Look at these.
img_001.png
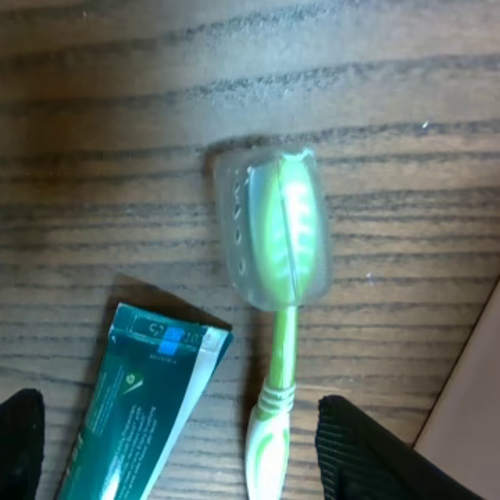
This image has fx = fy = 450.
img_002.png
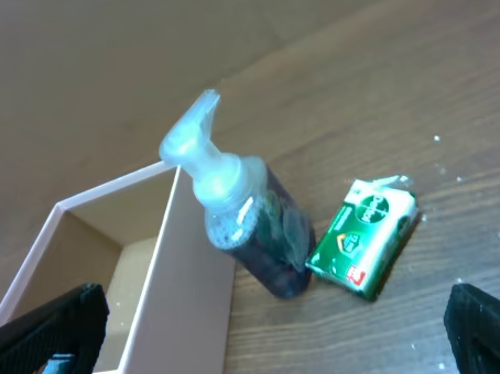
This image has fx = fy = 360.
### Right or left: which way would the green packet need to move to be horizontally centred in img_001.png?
Right.

